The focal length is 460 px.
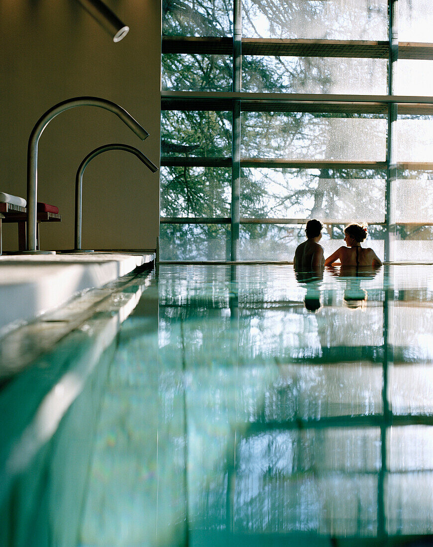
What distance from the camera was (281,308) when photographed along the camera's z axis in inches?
42.6

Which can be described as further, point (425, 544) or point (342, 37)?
point (342, 37)

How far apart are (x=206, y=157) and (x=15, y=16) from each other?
3.19 m

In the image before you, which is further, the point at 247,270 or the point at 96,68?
the point at 96,68

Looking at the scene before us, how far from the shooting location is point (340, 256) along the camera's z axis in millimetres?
4590

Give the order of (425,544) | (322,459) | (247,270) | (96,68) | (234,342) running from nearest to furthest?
(425,544) → (322,459) → (234,342) → (247,270) → (96,68)

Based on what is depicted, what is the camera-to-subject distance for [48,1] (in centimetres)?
633

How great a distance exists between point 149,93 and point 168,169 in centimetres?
106

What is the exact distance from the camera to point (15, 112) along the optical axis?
6.33m

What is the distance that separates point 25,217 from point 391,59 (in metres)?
5.80

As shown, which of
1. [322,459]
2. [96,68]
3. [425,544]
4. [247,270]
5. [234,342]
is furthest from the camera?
[96,68]

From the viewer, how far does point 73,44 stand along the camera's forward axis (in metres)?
6.38

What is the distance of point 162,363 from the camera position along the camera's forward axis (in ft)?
1.68

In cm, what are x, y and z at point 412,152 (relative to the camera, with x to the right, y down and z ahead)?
(300, -184, 705)

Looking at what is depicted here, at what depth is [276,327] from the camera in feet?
2.55

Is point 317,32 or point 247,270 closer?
point 247,270

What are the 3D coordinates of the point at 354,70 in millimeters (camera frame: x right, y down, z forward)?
(2087, -3073, 6973)

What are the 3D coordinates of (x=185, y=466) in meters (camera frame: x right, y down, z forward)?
(-0.02, 0.11, 0.26)

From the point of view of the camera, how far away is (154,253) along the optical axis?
182 inches

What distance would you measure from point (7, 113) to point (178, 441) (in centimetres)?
705

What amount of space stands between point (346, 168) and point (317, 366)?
6.97 metres

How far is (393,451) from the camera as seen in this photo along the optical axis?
0.27 m

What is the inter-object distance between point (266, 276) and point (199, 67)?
4.86m
